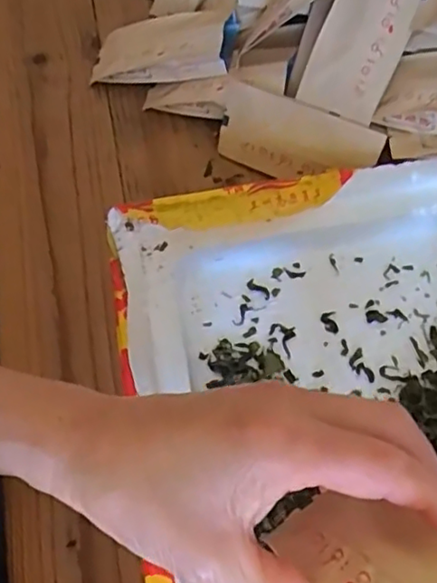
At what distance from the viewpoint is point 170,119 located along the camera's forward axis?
43.5 cm

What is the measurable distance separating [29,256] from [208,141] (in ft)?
0.466

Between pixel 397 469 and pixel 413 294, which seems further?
pixel 413 294

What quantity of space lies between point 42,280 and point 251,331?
0.141 metres

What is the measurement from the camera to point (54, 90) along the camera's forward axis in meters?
0.450

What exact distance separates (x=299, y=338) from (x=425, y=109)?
15.9 centimetres

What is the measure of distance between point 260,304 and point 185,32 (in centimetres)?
20.9

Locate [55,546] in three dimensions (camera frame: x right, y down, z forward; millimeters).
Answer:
(-83, 131, 329)

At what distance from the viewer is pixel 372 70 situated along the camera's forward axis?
372 millimetres

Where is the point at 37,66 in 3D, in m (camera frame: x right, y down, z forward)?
(-0.134, -0.167, 0.462)

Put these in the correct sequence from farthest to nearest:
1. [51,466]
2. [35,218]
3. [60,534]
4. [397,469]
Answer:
[35,218] → [60,534] → [51,466] → [397,469]

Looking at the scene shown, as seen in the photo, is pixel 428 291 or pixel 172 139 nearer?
pixel 428 291

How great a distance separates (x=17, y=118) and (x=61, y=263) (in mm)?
124

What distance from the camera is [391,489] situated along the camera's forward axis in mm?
204

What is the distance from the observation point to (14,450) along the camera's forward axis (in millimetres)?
234

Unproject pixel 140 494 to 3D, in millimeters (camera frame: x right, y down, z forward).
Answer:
(-26, 68, 212)

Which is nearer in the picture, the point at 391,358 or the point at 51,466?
the point at 51,466

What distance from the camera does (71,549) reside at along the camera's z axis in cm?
32.6

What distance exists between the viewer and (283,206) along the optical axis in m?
0.341

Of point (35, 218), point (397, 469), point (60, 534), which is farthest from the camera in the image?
point (35, 218)

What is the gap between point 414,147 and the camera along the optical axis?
1.201ft

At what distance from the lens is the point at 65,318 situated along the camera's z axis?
0.375 metres

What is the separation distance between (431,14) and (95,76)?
0.240 meters
